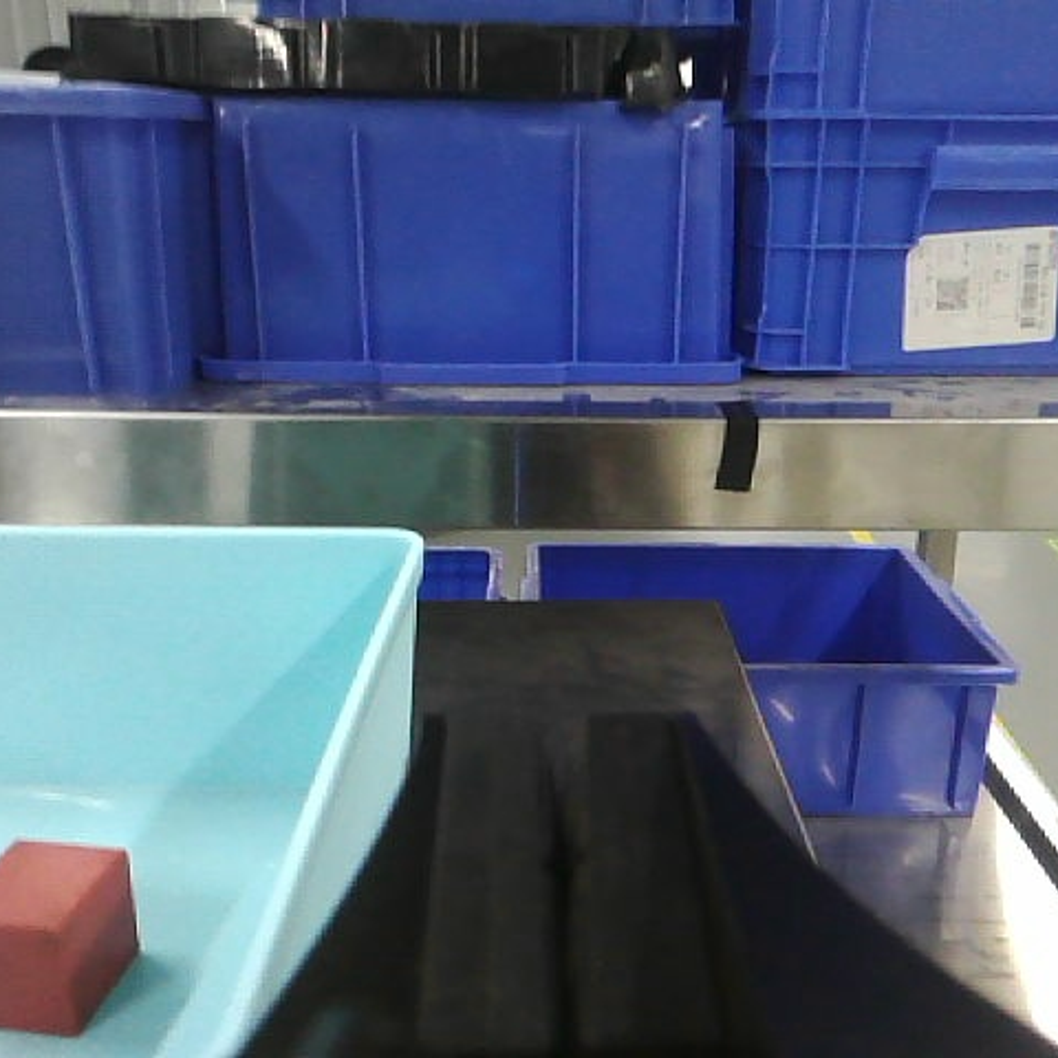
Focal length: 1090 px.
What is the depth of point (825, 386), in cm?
68.7
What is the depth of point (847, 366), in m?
0.72
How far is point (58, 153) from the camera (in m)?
0.56
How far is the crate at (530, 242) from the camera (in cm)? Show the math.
Physical size ≈ 31.8 cm
Edge pixels: (220, 239), (727, 244)
Size in the image = √((727 - 220)² + (244 - 239)²) = 507 px
Distance = focal length × physical size / size in the image = 1090 × 31.8 / 507 = 68.4 cm
